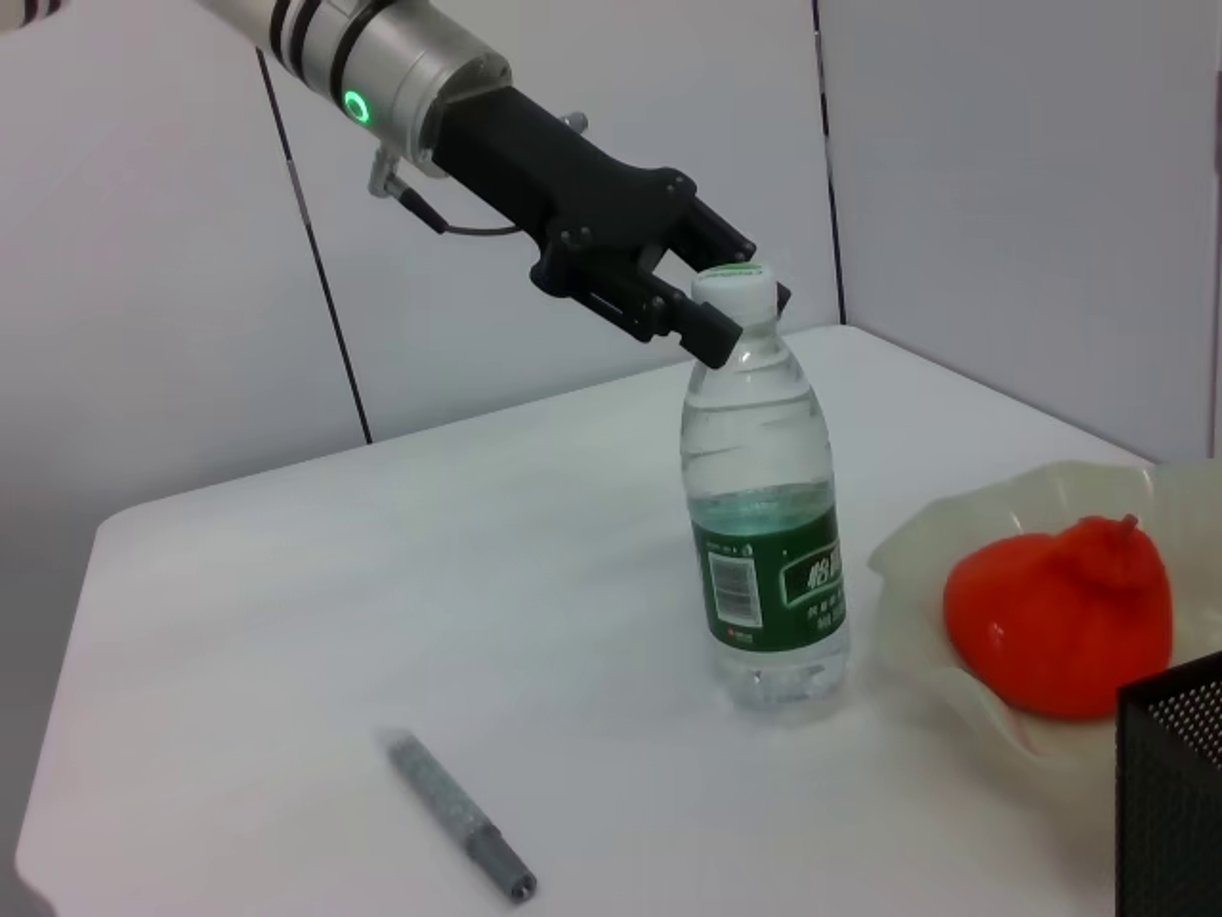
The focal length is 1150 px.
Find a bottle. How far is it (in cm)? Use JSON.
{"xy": [757, 447], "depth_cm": 44.6}
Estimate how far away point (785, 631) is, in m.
0.46
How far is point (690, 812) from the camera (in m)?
0.45
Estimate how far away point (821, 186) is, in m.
0.92
